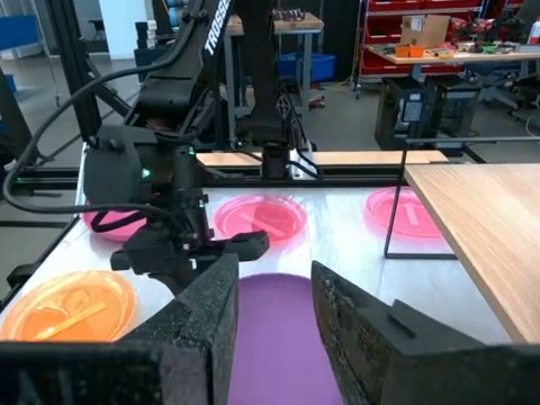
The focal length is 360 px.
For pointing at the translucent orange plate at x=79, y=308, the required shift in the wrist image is down.
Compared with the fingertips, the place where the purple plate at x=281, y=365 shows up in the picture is lower.
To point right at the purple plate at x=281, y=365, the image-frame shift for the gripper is down.
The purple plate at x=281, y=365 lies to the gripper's right.
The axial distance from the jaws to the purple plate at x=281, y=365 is 21 cm.
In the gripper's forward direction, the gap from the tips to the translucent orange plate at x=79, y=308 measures 29 cm.
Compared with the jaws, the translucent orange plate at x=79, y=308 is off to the left.
